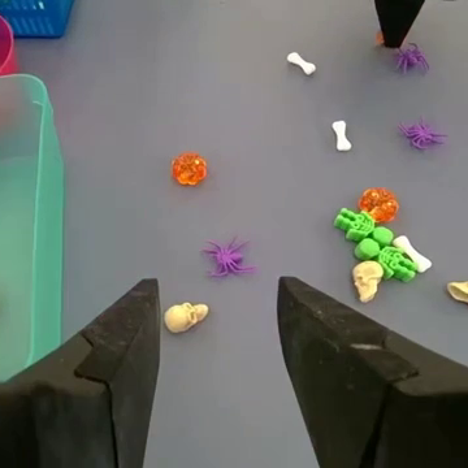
Looking at the picture, what's the actual width of the orange pumpkin at (189, 169)? Answer in a sentence. Side to side, the width of the orange pumpkin at (189, 169) is about 0.024 meters.
What is the distance between the camera and the green skeleton at (375, 243)? Answer in a sentence. From the viewpoint of this photo, the green skeleton at (375, 243) is 0.253 meters away.
Give the depth of the orange pumpkin at (189, 169) relative to the camera. Answer in a sentence. The camera's distance to the orange pumpkin at (189, 169) comes out to 0.290 meters.
